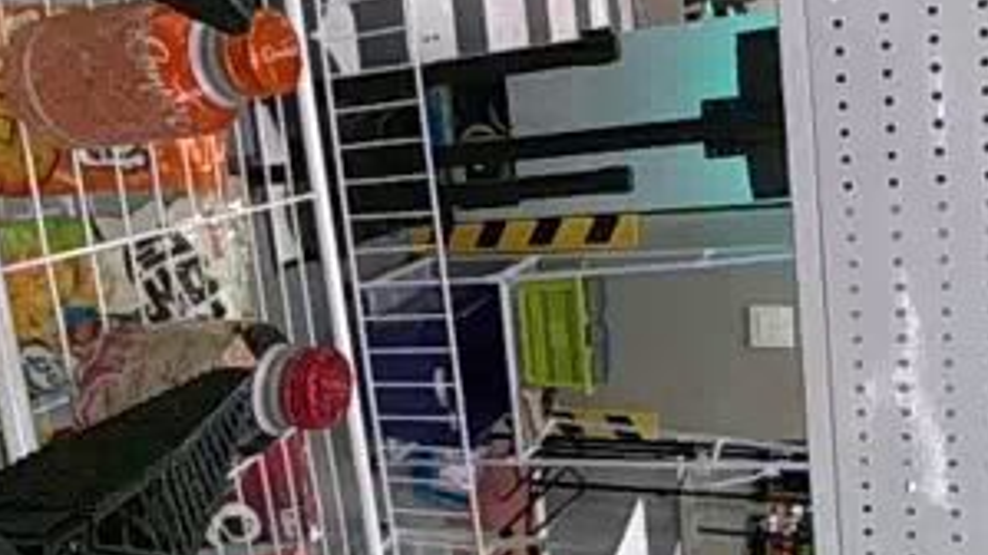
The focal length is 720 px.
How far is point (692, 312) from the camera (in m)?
2.165
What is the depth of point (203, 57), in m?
0.303
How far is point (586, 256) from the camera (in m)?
2.175
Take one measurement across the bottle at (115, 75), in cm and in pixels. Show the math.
True size ≈ 13.7 cm
Edges: (4, 75), (299, 75)
Size in the image = 299 − 4 = 295 px
